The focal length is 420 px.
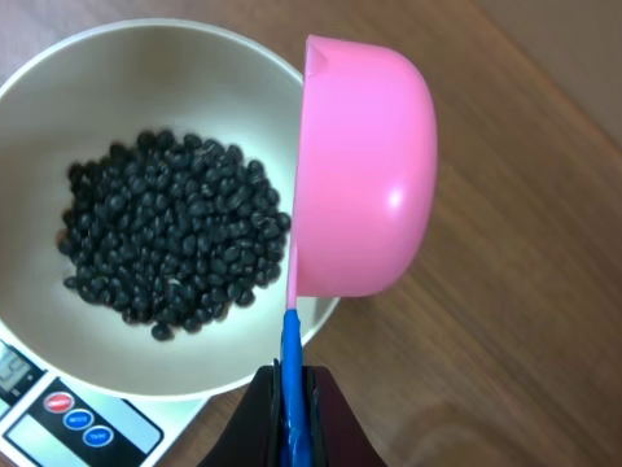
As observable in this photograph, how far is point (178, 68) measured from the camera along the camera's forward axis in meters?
0.210

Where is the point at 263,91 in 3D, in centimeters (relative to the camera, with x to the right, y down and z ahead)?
(-2.4, -7.3, 21.5)

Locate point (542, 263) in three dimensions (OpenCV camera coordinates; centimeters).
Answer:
(19.1, 2.5, 35.2)

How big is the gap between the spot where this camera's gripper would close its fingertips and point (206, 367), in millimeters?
110

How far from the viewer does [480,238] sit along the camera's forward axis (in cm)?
34.0

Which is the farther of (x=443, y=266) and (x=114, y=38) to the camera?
(x=443, y=266)

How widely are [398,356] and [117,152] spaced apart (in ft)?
0.754

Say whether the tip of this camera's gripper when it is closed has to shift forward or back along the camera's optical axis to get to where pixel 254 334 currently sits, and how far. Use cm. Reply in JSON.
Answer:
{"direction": "forward", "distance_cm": 12.0}

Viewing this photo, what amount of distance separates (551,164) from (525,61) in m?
0.096

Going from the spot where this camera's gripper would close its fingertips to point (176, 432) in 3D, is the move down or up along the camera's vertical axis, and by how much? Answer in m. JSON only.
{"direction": "down", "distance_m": 0.080}

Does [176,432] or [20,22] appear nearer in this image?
[176,432]

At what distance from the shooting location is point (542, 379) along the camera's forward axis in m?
0.334

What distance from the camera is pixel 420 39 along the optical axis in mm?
356

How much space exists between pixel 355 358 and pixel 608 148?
307 millimetres

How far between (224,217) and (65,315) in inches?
3.70

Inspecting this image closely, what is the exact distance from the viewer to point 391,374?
30.2 centimetres

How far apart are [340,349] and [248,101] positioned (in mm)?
175

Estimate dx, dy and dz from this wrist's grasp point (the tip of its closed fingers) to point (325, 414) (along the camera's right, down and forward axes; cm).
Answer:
(0.6, -0.5, -2.6)

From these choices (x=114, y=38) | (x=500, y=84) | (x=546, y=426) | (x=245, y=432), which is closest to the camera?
(x=245, y=432)

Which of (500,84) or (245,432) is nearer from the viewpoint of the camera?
(245,432)

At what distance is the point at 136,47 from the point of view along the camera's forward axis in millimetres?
194

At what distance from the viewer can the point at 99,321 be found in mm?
207

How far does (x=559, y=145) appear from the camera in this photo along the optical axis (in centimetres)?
37.7

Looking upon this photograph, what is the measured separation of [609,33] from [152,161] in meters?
0.406

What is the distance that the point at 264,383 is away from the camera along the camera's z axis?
0.081m

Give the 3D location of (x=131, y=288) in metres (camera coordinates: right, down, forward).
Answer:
(-0.095, 0.029, 0.219)

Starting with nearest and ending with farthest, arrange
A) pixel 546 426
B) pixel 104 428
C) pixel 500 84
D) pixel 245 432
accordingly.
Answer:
pixel 245 432
pixel 104 428
pixel 546 426
pixel 500 84
